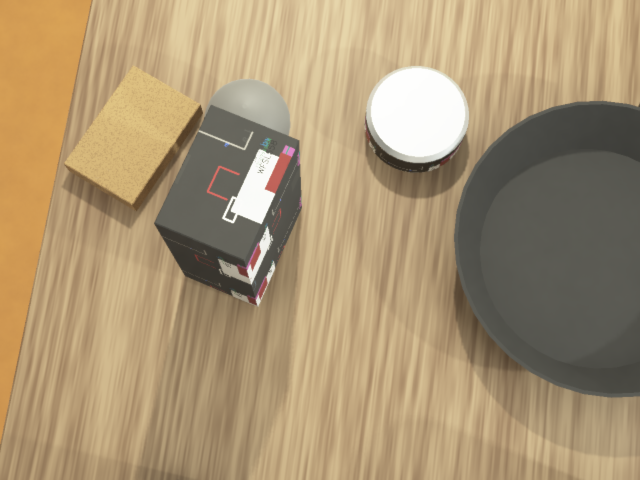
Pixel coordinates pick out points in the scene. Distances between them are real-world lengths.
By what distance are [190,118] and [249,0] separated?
0.129m

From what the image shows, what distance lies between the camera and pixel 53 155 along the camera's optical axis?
180.2cm

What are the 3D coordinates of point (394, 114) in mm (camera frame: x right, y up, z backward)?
(61, 103, -824)

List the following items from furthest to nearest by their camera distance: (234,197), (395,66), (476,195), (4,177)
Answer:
1. (4,177)
2. (395,66)
3. (476,195)
4. (234,197)

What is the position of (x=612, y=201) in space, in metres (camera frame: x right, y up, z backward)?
(0.244, 0.032, -0.840)

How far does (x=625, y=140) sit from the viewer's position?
0.839 m

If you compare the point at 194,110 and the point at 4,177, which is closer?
the point at 194,110

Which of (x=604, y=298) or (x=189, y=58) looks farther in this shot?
(x=189, y=58)

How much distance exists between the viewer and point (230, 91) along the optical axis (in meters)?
0.796

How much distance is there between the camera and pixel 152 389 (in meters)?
0.803

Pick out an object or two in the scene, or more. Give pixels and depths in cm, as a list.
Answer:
- box (233, 204): 66.5 cm

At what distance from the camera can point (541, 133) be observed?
32.62 inches

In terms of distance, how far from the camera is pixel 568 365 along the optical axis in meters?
0.803

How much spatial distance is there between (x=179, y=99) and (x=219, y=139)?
17.9 cm

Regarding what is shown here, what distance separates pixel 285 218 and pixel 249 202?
0.103 metres

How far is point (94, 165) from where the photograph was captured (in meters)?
0.826

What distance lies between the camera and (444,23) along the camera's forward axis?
0.883 m

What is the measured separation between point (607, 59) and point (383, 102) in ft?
0.685
